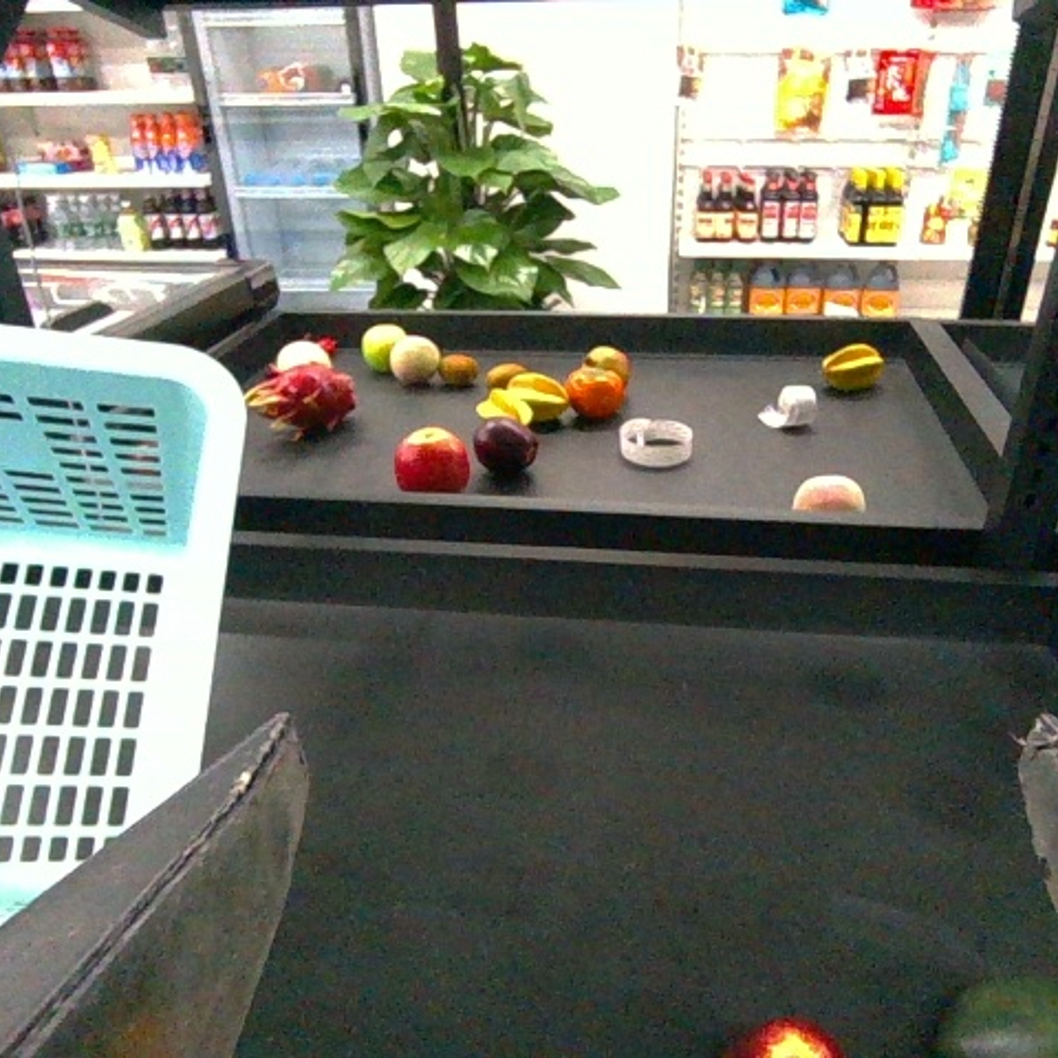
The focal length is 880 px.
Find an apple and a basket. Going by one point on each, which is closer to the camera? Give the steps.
Apple: pixel (430, 457), depth: about 106.8 cm
Basket: pixel (54, 472), depth: about 43.8 cm
Comparison: 43.8 < 106.8
Closer: basket
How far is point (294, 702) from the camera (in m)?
0.78
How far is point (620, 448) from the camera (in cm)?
121.4
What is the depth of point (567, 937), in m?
0.58
